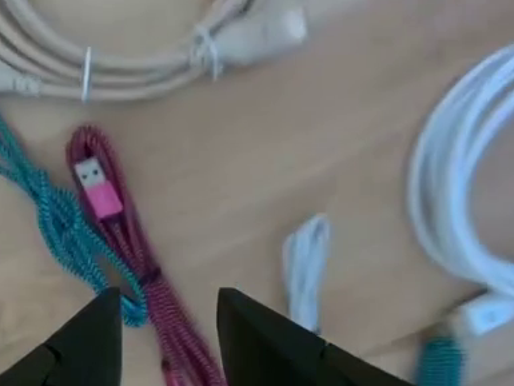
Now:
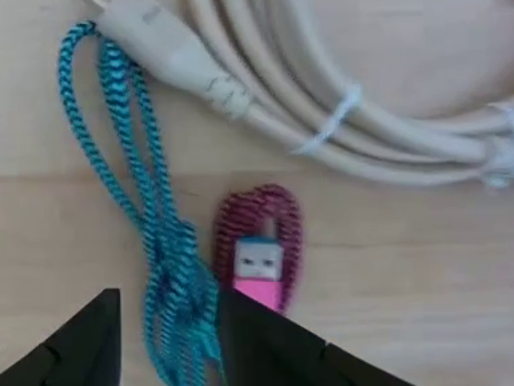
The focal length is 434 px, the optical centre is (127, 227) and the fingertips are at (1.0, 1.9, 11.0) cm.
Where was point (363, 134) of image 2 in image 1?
[113, 74]
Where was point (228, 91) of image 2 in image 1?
[26, 83]
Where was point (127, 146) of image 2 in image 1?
out of view
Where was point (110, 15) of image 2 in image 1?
out of view
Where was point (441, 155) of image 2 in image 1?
[165, 69]
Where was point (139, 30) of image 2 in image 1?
out of view
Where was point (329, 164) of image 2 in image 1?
[104, 100]
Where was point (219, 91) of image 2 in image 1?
[20, 85]
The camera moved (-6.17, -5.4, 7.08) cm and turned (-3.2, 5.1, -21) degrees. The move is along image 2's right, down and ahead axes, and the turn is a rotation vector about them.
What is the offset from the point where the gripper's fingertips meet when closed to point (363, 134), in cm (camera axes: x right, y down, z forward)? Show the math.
In image 1: (113, 74)
Lens distortion: small
Corrected for the turn = (113, 74) rotated by (3.2, -5.1, 21) degrees = (136, 45)
Parallax in x = 136 − 363 = -227 px
Pixels from centre = 136 − 127 = 9 px
Depth = (focal length × move right − pixels from centre × move ahead) ÷ parallax = (434 × (-6.17) − 9 × 7.08) ÷ (-227) = (-2677.78 − 63.72) ÷ (-227) = -2741.5 ÷ (-227) = 12.1 cm
Right of the camera = (x − centre x) × depth ÷ focal length = (363 − 127) × 12.1 ÷ 434 = 6.6 cm
Down from the camera = (y − centre y) × depth ÷ focal length = (134 − 227) × 12.1 ÷ 434 = -2.6 cm
From the fingertips = (right, down, depth) − fingertips = (6.6, -2.6, 12.1) − (1.0, 1.9, 11.0) = (5.6, -4.5, 1.1) cm
Would closing now pinch that exact spot? no
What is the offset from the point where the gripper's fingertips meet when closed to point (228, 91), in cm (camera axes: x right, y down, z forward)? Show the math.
In image 1: (26, 83)
Lens distortion: small
Corrected for the turn = (26, 83) rotated by (3.2, -5.1, 21) degrees = (48, 18)
Parallax in x = 48 − 228 = -180 px
Pixels from centre = 48 − 127 = -79 px
Depth = (focal length × move right − pixels from centre × move ahead) ÷ parallax = (434 × (-6.17) − (-79) × 7.08) ÷ (-180) = (-2677.78 − (-559.32)) ÷ (-180) = -2118.46 ÷ (-180) = 11.8 cm
Right of the camera = (x − centre x) × depth ÷ focal length = (228 − 127) × 11.8 ÷ 434 = 2.7 cm
Down from the camera = (y − centre y) × depth ÷ focal length = (91 − 227) × 11.8 ÷ 434 = -3.7 cm
From the fingertips = (right, down, depth) − fingertips = (2.7, -3.7, 11.8) − (1.0, 1.9, 11.0) = (1.7, -5.6, 0.8) cm
Would closing now pinch that exact spot? no
